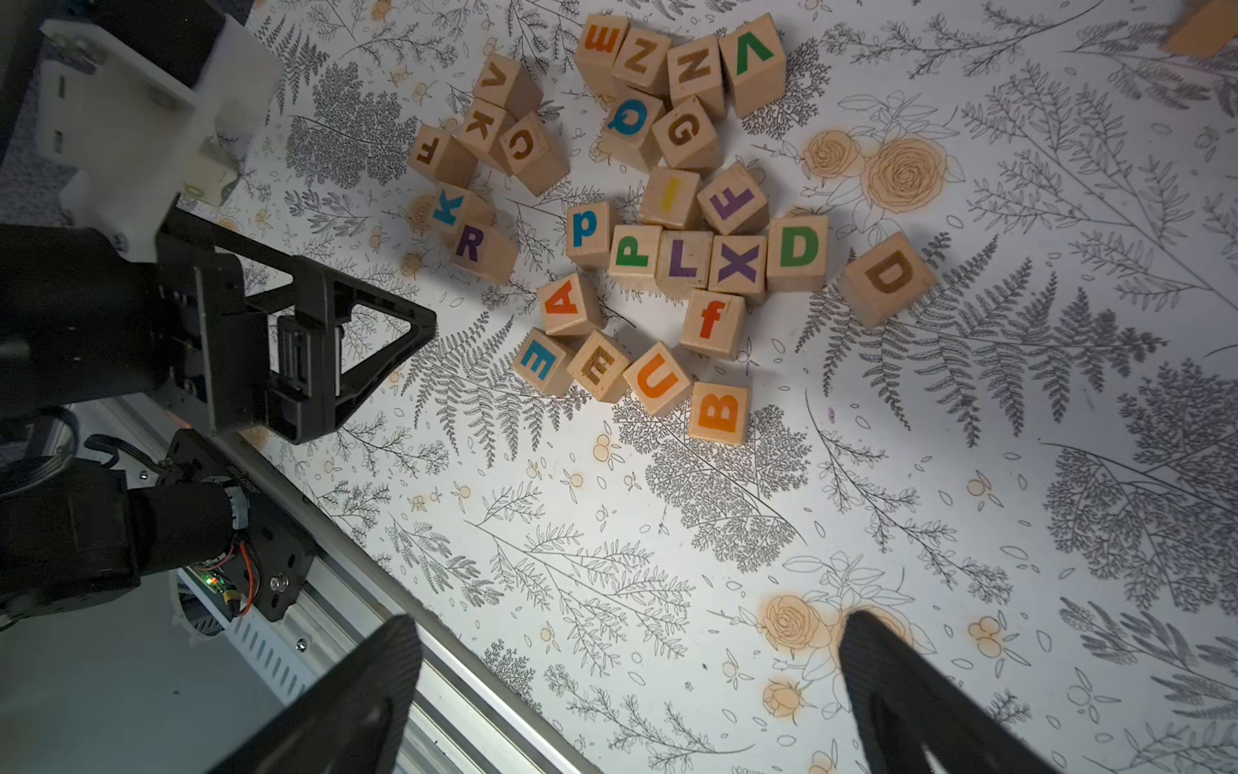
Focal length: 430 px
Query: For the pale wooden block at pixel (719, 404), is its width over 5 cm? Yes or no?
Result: No.
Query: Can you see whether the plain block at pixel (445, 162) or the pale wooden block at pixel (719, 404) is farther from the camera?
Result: The plain block.
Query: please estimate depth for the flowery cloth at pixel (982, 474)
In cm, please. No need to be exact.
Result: 22 cm.
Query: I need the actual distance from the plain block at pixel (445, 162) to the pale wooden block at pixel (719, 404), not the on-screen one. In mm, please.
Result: 250 mm.
